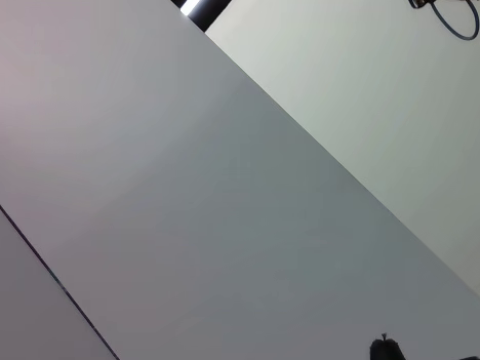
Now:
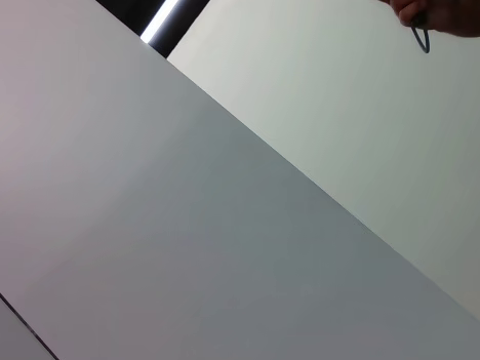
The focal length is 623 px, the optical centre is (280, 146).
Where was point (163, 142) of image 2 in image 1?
[198, 116]
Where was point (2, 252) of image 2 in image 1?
[39, 210]
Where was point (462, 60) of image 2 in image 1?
out of view
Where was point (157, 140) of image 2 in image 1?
[192, 113]
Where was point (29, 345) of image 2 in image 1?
[59, 299]
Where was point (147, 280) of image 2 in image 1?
[174, 248]
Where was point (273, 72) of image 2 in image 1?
[309, 53]
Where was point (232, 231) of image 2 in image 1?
[258, 207]
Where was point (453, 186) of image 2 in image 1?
out of view
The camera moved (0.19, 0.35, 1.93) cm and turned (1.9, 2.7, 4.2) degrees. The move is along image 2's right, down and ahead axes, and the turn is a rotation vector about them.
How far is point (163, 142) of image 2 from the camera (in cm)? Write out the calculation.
Same point in image 1: (198, 116)
Lens distortion: small
With the camera's turn undone = (198, 116) rotated by (-1.9, -2.7, -4.2) degrees = (167, 144)
Disparity in x = 167 - 163 = 4 px, too small to triangulate
Depth by eye: about 88.5 cm
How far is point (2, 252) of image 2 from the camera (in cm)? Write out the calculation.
Same point in image 1: (39, 210)
Lens distortion: small
With the camera's turn undone = (39, 210) rotated by (-1.9, -2.7, -4.2) degrees = (10, 251)
Disparity in x = 10 - 2 = 8 px, too small to triangulate
Depth by eye: about 89.8 cm
